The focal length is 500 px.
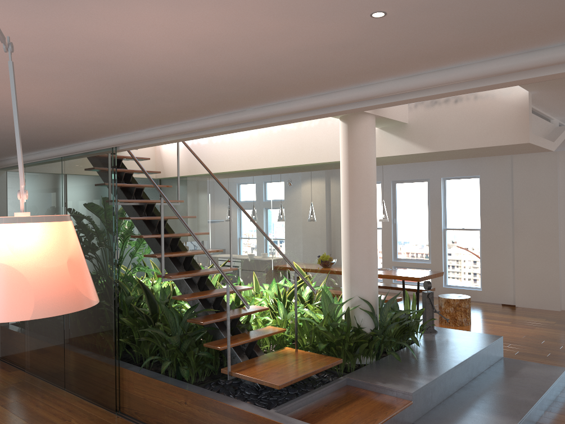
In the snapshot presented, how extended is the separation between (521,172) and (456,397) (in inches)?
224

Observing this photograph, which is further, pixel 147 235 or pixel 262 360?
pixel 147 235

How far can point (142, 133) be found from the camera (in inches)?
149

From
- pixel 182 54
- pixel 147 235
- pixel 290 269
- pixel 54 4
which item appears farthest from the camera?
pixel 290 269

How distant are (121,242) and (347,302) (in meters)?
2.90

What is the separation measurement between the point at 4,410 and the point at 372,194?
377cm

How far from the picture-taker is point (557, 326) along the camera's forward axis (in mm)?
7160

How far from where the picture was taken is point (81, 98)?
274 centimetres

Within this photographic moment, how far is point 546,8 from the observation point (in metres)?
1.61

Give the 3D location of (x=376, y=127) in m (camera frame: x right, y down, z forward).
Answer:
(0.98, -0.88, 5.19)

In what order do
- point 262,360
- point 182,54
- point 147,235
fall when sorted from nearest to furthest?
point 182,54, point 262,360, point 147,235

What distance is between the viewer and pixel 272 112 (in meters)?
2.93

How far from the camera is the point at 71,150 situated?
453 centimetres

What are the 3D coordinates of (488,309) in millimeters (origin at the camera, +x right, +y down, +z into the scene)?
(3530, 1659, 8534)

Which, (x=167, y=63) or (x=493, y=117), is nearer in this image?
(x=167, y=63)

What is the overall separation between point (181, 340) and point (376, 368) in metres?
1.65

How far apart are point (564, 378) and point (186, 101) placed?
432 cm

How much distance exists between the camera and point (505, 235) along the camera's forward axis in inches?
351

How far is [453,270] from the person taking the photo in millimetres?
9618

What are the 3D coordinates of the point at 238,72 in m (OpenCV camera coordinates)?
(-0.20, -0.64, 2.28)

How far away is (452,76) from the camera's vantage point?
223 cm

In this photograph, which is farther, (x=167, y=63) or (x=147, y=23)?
(x=167, y=63)

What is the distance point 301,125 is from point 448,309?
362 centimetres
